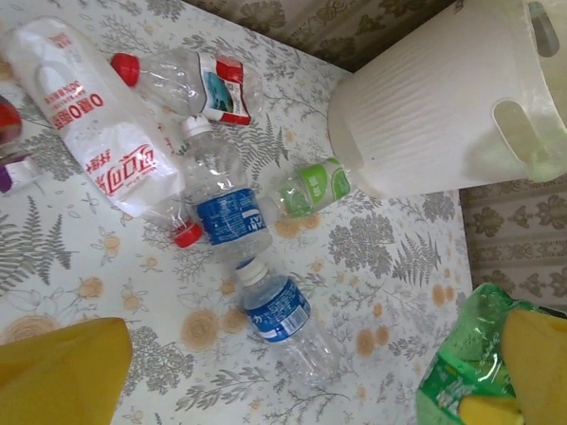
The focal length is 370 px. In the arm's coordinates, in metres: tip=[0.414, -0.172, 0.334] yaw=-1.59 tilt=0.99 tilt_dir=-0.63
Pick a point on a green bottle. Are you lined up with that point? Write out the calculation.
Green bottle: pixel (466, 367)
Where the gripper would land if lowered straight down: (80, 320)
Offset right in the picture ≈ 0.202 m
Offset up in the picture ≈ -0.034 m
Picture right, in the arm's axes = (cos(yaw), sin(yaw)) = (cos(-1.59), sin(-1.59)) = (-0.019, -1.000)
Picture up, in the arm's axes = (-sin(yaw), cos(yaw)) = (1.000, -0.019)
Move = offset right × picture right + offset up × picture up = 0.202 × (-0.019, -1.000) + (-0.034) × (1.000, -0.019) = (-0.038, -0.201) m
Target = tip + move = (0.414, -0.172) + (-0.038, -0.201) = (0.376, -0.373) m
Distance to move = √((-0.038)² + (-0.201)²) = 0.205 m
Lined up (within 0.02 m)? 0.205 ≥ 0.02, so no
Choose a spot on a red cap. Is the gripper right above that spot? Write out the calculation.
Red cap: pixel (125, 64)
Where the gripper would land if lowered straight down: (80, 320)
Offset right in the picture ≈ -0.005 m, after correcting for the viewing angle (in raw pixels, the point is right of the landing spot)
Offset up in the picture ≈ 0.236 m
Picture right, in the arm's axes = (cos(yaw), sin(yaw)) = (cos(-1.59), sin(-1.59)) = (-0.019, -1.000)
Picture up, in the arm's axes = (-sin(yaw), cos(yaw)) = (1.000, -0.019)
Move = offset right × picture right + offset up × picture up = -0.005 × (-0.019, -1.000) + 0.236 × (1.000, -0.019) = (0.236, 0.001) m
Target = tip + move = (0.414, -0.172) + (0.236, 0.001) = (0.650, -0.171) m
Distance to move = √(0.236² + 0.001²) = 0.236 m
Lined up (within 0.02 m)? 0.236 ≥ 0.02, so no
